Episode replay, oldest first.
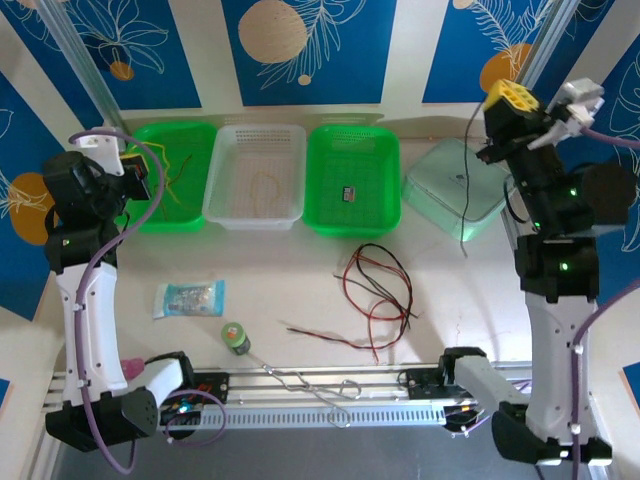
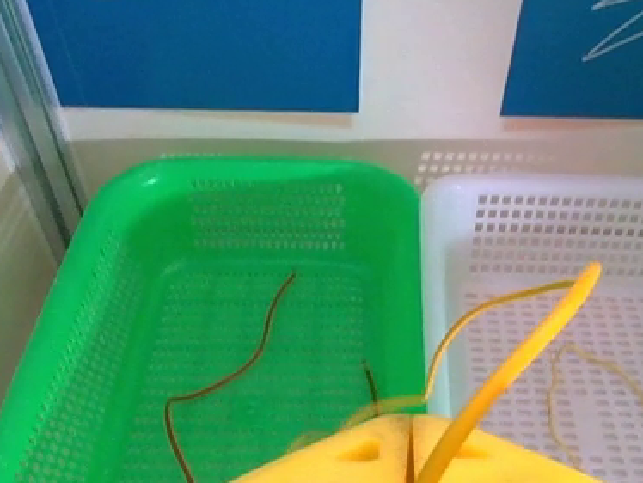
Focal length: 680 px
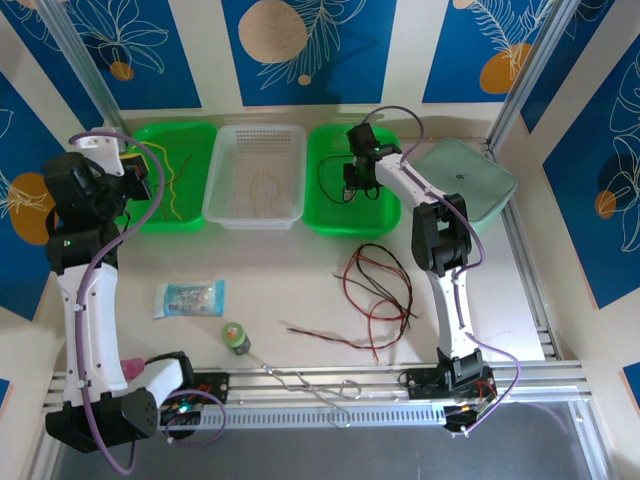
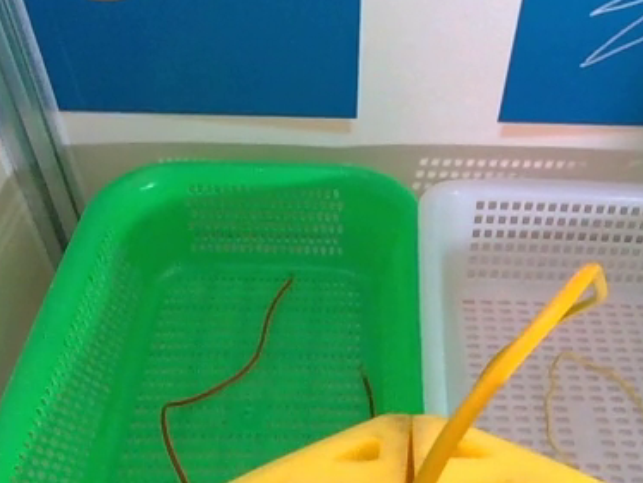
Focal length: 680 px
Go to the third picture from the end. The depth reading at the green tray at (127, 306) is 22.3 in.
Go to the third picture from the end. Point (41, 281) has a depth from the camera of 25.8 in.
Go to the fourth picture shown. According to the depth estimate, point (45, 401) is 17.7 in from the camera.
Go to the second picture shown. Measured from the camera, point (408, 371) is 18.3 in away.
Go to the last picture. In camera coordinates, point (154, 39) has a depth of 21.1 in.
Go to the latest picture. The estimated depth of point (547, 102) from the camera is 22.0 in.
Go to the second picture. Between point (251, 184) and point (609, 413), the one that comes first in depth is point (609, 413).
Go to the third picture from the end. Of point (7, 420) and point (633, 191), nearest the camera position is point (7, 420).
